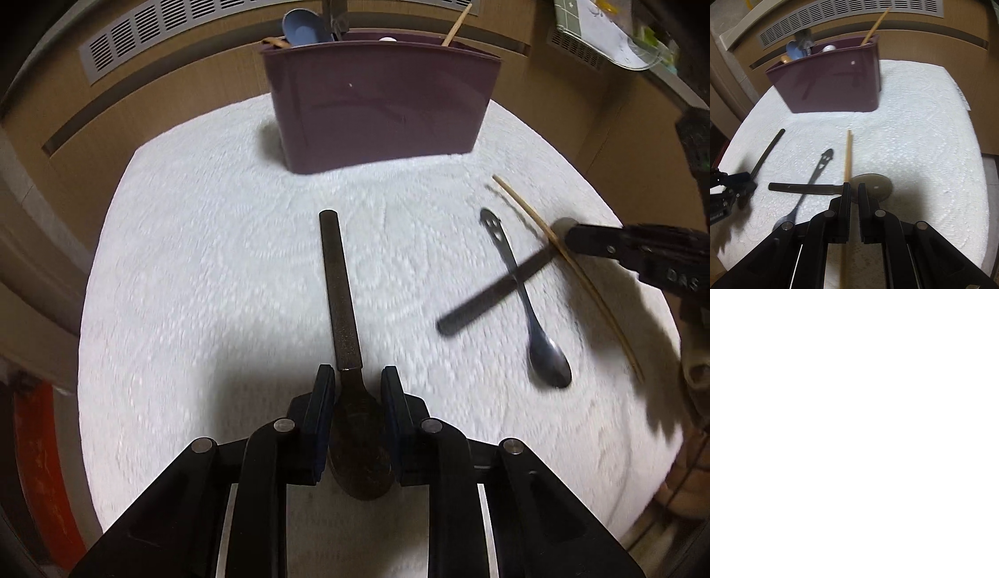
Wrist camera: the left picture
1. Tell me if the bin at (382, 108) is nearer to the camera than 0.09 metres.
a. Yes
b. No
b.
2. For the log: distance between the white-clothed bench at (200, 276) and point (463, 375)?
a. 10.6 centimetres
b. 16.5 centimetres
b.
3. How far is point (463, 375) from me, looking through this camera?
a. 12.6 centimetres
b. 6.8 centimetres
a.
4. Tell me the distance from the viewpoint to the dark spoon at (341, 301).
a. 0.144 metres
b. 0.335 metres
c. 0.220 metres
a.
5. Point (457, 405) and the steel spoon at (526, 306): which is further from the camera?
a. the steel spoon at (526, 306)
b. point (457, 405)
a.
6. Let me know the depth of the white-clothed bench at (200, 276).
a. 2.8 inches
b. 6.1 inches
b.
